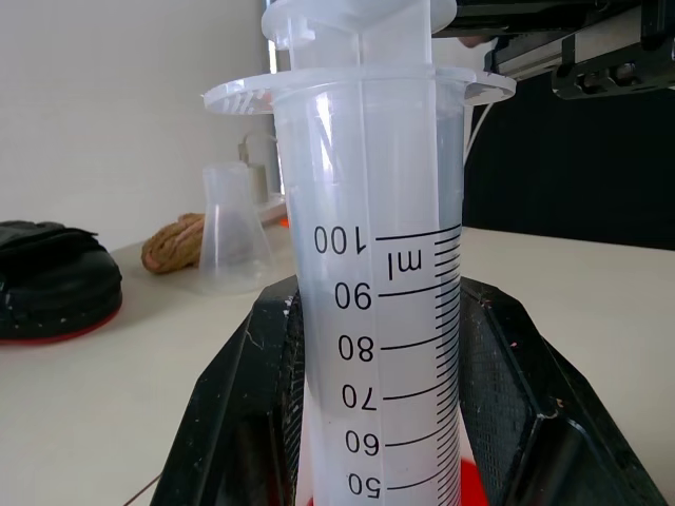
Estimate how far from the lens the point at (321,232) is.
~3.1 inches
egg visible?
no
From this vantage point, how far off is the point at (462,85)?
~3.1 inches
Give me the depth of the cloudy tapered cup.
~17.3 inches
